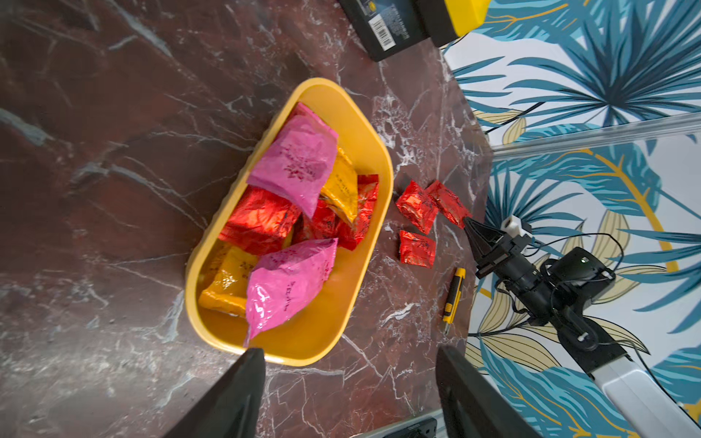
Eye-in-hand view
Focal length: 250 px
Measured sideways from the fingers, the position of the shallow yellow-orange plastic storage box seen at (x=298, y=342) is fifty-two millimetres to the left.
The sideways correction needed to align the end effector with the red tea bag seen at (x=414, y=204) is one hundred sixteen millimetres to the right.
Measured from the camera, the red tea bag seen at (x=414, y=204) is four hundred thirty-three millimetres away.
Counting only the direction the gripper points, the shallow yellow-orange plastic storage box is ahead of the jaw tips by one hundred six millimetres.
